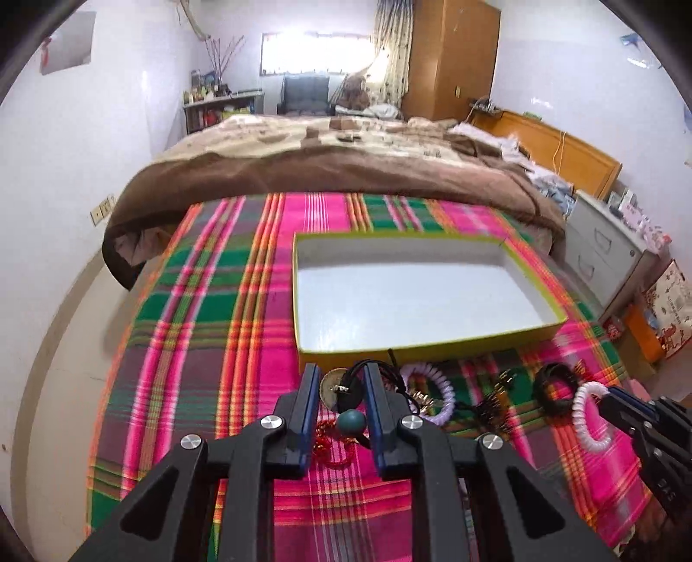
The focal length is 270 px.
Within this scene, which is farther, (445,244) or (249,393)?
(445,244)

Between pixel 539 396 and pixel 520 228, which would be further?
pixel 520 228

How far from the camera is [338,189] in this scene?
67.8cm

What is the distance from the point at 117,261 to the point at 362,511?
1.005 m

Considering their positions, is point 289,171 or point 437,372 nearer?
point 437,372

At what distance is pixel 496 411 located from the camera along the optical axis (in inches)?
6.22

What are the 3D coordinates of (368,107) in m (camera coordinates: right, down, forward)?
(0.252, -1.967, 2.152)

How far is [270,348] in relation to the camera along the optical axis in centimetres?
20.9

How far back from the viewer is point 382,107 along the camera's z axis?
213.5 cm

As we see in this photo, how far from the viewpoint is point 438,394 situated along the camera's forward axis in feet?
0.627

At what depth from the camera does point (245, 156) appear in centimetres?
69.5

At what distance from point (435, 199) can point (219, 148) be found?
0.712 m

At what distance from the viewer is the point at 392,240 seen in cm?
29.6

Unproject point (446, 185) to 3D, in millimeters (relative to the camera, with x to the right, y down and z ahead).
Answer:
(323, -367, 730)

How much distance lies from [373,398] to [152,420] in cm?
17.5

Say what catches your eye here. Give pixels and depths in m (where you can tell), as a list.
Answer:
- shallow yellow-rimmed box [426,344]
- brown blanket [329,169]: 0.698 m
- black cord necklace [351,392]
- pale pink spiral bracelet [580,416]
- lilac spiral bracelet [437,389]
- green bead [351,423]: 0.104 m

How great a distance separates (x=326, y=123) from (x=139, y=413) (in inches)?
58.36

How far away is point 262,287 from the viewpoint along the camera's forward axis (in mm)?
258
